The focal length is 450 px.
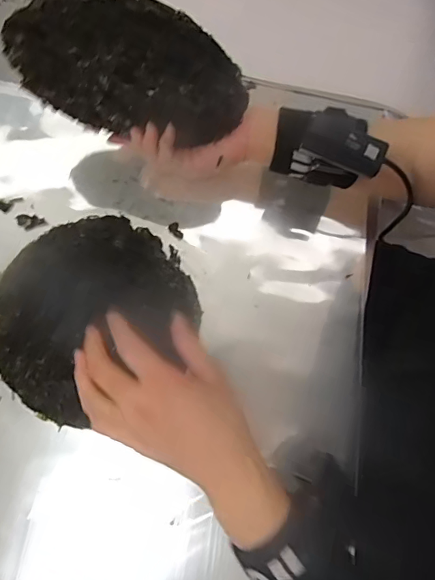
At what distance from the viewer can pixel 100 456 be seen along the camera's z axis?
1.418ft

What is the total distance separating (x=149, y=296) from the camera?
43.6cm

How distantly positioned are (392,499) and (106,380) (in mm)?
255

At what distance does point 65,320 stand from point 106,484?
0.489ft

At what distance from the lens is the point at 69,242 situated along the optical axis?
432mm

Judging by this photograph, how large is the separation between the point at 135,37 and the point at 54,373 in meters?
0.295

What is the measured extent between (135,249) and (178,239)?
0.048 metres

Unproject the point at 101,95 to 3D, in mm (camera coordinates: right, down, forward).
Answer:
(-107, -179, 377)

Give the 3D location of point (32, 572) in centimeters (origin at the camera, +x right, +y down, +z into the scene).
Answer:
(-16.0, 22.9, 40.7)

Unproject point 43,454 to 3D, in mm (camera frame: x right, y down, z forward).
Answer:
(-164, 143, 428)

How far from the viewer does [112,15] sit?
0.270 m

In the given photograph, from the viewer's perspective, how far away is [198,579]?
1.362ft

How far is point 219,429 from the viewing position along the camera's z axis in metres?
0.346

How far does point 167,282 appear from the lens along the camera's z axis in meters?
0.446

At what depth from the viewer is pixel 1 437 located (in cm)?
42.2

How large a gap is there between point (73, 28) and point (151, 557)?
1.403ft

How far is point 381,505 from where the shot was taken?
1.366 feet
